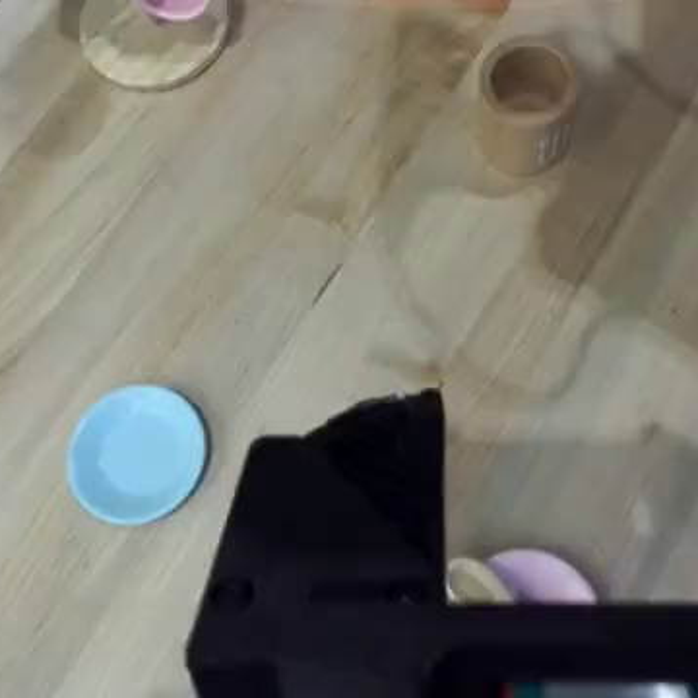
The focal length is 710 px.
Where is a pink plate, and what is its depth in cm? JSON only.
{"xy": [539, 578], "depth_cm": 37.7}
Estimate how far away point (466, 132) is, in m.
0.45
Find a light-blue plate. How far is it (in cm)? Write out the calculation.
Location: (138, 437)
Edges: (68, 455), (206, 455)
Span in the image = 206 - 68 = 138 px
Actual span ≈ 7.8 cm
Distance = focal length × actual span / span in the image = 710 × 7.8 / 138 = 40.1 cm
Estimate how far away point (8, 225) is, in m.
0.45
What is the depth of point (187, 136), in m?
0.46
